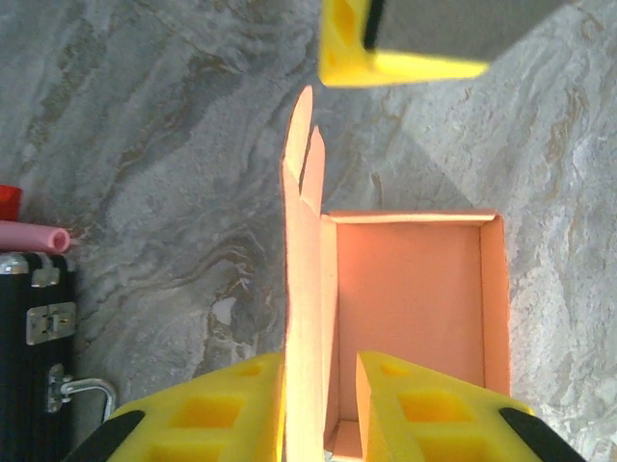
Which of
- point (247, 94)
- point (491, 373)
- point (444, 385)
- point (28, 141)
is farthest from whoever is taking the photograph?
point (28, 141)

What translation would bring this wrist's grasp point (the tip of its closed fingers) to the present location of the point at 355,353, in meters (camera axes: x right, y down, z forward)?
(0.029, 0.052, 0.176)

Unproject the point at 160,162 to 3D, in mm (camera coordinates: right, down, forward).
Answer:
(-126, -57, 311)

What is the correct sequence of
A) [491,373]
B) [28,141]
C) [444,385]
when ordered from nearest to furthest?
[444,385] → [491,373] → [28,141]

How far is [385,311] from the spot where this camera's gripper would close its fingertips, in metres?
0.182

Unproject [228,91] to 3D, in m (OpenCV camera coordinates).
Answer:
(-0.068, -0.112, 0.303)

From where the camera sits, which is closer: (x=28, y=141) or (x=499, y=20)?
(x=499, y=20)

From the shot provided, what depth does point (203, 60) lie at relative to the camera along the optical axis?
30.9 cm

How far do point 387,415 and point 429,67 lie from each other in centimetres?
6.9

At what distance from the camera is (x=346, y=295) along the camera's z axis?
0.895 ft

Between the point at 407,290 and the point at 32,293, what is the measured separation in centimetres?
26.9

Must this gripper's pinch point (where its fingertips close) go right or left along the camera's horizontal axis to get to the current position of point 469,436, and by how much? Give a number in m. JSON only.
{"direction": "right", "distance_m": 0.022}

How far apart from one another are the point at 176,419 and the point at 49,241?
1.011 feet

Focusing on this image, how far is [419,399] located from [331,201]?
0.217m

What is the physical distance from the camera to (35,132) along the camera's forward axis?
13.32 inches

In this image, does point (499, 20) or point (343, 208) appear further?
point (343, 208)

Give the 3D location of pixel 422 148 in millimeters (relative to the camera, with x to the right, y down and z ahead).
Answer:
(78, -59, 269)

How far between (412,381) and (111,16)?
390 mm

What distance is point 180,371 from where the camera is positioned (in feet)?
0.973

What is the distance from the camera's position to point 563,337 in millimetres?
244

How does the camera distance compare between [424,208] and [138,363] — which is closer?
[424,208]

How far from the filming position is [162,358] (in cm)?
30.0

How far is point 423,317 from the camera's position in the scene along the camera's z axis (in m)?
0.262

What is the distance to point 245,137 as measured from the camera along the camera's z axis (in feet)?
0.975

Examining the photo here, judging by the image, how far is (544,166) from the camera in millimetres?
252

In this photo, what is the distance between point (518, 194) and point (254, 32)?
23.5 centimetres

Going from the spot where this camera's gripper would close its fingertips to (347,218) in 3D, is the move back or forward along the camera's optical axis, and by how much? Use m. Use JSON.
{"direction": "forward", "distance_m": 0.158}
